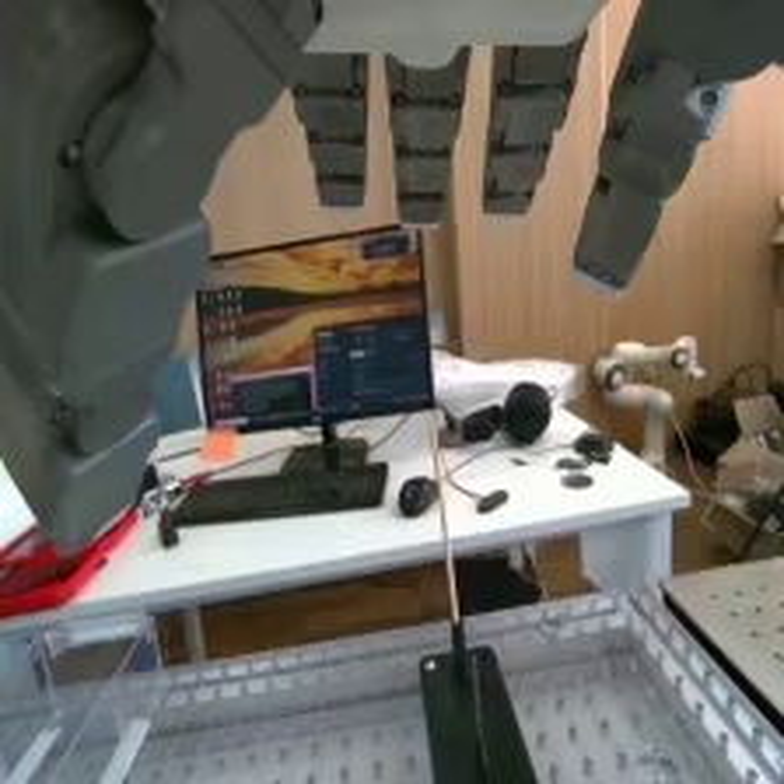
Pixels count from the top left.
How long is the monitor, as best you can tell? I'd say 530 mm.
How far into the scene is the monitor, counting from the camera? Depth: 1112 mm.
